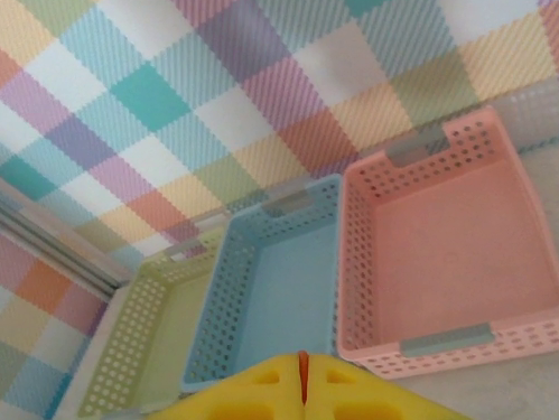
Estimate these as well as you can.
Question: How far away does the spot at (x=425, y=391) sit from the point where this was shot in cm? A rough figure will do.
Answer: around 43 cm

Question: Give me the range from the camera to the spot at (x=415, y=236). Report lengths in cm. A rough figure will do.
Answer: around 57 cm

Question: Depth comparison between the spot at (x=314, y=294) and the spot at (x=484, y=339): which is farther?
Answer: the spot at (x=314, y=294)

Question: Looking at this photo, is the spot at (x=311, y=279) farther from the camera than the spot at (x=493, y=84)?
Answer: yes

